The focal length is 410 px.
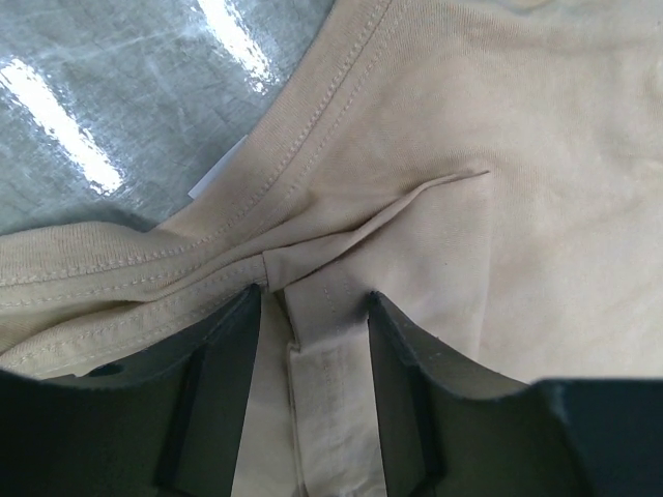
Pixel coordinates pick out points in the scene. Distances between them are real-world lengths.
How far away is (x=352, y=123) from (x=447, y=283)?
0.081 m

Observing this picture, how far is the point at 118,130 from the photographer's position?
13.3cm

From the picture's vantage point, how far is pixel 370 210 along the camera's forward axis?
0.159 m

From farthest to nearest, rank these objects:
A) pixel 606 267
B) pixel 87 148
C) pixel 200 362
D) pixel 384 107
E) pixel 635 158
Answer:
1. pixel 606 267
2. pixel 635 158
3. pixel 384 107
4. pixel 87 148
5. pixel 200 362

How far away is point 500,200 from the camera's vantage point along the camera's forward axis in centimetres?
18.4

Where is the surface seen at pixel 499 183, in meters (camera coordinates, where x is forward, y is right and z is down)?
(0.181, 0.076, -0.030)

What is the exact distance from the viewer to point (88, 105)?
0.421ft

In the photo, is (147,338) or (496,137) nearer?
(147,338)

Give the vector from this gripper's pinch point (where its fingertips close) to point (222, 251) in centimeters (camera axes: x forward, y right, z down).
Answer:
(0.0, -3.4, -1.8)

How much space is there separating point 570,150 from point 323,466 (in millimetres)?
200

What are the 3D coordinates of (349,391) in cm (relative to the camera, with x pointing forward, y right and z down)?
(18.9, 0.9, 6.6)

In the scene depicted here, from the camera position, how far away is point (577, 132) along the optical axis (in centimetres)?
18.3

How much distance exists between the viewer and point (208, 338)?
94 mm

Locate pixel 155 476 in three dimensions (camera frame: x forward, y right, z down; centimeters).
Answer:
(6.9, -3.0, 3.9)

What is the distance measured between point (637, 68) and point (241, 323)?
0.203 meters

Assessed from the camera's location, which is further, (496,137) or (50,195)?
(496,137)

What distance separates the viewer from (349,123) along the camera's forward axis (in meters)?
0.151

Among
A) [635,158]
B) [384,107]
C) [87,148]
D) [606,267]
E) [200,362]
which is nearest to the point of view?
[200,362]

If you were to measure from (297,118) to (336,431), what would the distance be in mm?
146

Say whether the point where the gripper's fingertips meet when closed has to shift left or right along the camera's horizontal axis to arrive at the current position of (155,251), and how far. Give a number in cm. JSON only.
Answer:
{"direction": "left", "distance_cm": 5.5}

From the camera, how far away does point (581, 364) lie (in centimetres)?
24.3

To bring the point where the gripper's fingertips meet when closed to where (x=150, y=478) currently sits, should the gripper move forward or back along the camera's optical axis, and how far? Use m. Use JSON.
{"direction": "back", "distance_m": 0.082}

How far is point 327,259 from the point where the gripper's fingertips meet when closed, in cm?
1.6

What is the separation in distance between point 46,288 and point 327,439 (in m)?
0.144

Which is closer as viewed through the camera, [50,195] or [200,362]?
[200,362]

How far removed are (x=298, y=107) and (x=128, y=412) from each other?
11.7cm

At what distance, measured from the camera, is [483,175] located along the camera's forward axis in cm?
17.1
